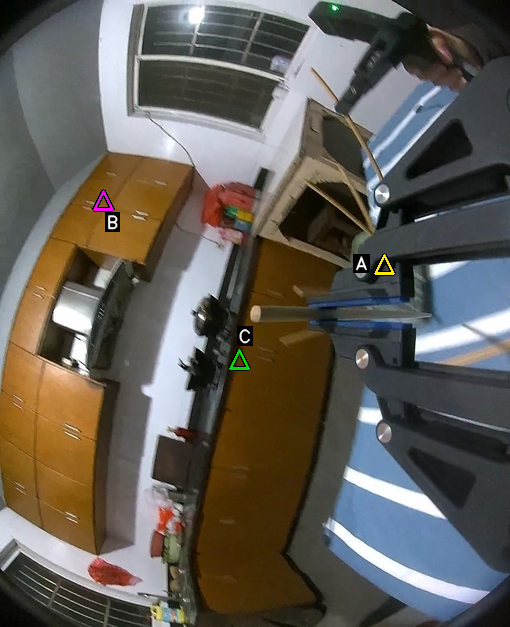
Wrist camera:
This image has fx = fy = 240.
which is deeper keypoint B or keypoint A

Keypoint B

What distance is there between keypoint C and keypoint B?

1.72 m

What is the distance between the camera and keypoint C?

1.40 m

